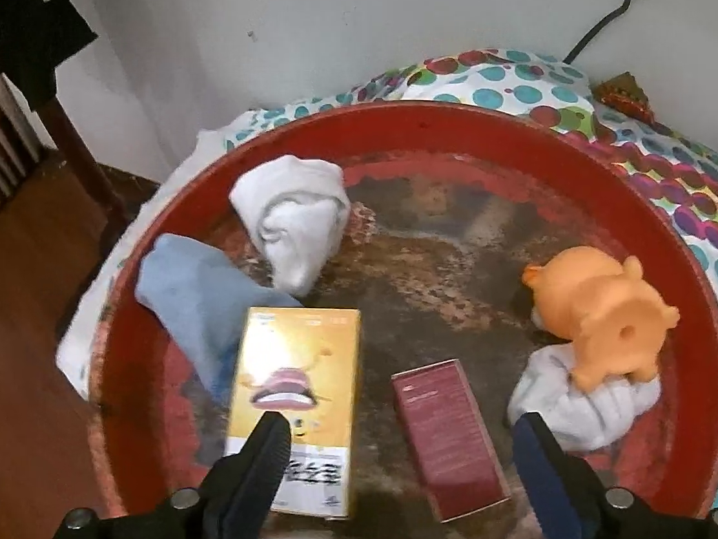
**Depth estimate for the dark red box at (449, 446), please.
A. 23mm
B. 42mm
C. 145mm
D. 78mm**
C

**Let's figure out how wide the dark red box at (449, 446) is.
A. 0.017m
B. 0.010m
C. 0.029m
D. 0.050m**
C

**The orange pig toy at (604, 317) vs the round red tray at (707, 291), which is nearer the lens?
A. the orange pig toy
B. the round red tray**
A

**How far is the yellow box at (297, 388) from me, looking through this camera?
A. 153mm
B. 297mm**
A

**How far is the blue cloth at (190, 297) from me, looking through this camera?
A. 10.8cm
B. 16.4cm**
B

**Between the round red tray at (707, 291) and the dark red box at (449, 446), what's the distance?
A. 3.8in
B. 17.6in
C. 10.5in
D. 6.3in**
D

